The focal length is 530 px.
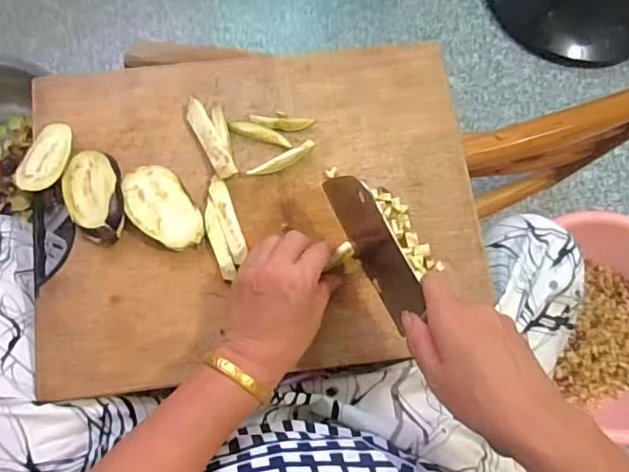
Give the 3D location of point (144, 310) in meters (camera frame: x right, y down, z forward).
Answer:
(-0.145, 0.064, 0.441)

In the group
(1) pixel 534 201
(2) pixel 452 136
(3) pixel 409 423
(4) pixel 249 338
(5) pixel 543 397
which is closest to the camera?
(5) pixel 543 397

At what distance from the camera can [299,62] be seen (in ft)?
1.69

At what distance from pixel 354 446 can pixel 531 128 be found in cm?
36.1

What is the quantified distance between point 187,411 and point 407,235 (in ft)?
0.79

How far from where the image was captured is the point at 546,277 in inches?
19.58

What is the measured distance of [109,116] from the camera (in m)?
0.48

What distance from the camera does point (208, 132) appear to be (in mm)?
472

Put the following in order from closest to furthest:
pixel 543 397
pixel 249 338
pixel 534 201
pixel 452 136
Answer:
1. pixel 543 397
2. pixel 249 338
3. pixel 452 136
4. pixel 534 201

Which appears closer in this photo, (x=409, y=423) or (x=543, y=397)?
(x=543, y=397)

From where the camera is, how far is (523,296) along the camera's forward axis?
0.49 meters

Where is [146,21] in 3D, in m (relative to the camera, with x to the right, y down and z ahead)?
(-0.309, -0.394, 0.947)

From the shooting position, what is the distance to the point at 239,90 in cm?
49.8

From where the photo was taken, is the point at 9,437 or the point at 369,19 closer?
the point at 9,437

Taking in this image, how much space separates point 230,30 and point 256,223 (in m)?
0.62

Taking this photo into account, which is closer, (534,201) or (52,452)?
(52,452)

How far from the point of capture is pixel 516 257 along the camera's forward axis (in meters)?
0.52

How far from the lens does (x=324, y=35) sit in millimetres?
970

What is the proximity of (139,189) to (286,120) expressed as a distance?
0.488 feet

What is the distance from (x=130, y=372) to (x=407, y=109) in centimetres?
34.6

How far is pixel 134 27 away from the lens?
0.94 metres

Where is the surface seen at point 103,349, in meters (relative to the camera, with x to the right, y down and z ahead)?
(-0.175, 0.094, 0.426)

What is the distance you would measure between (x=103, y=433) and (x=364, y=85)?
1.277 feet
